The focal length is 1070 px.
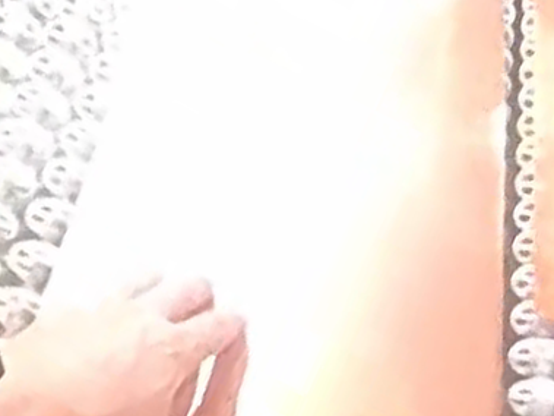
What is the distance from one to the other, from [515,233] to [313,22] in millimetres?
233

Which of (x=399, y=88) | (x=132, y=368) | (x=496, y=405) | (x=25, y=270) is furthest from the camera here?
(x=399, y=88)

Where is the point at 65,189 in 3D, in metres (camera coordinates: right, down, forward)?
(-0.138, -0.012, 0.704)

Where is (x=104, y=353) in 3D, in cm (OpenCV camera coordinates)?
(-8.1, 6.8, 51.2)

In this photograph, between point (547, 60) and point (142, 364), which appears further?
point (547, 60)

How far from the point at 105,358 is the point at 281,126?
0.895 feet

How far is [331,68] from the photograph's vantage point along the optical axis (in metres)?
0.773

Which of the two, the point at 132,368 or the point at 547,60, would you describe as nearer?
the point at 132,368

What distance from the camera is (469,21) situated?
79.9 centimetres

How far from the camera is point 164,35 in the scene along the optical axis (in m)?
0.796

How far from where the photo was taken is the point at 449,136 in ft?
2.359

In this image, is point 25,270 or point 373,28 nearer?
point 25,270

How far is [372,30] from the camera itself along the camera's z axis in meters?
0.799

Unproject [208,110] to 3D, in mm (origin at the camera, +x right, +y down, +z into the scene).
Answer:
(-48, -68, 742)

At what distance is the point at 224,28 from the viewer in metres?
0.801

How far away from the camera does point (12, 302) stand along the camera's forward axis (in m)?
0.653

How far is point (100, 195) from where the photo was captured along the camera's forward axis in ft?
2.265

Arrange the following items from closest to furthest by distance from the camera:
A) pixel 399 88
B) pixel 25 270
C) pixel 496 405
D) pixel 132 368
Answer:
pixel 132 368 < pixel 496 405 < pixel 25 270 < pixel 399 88

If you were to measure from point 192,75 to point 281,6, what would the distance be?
0.334 feet

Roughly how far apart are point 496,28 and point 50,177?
345mm

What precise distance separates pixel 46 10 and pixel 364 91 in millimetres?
252

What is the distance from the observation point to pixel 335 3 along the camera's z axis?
0.822m

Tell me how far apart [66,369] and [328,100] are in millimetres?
322
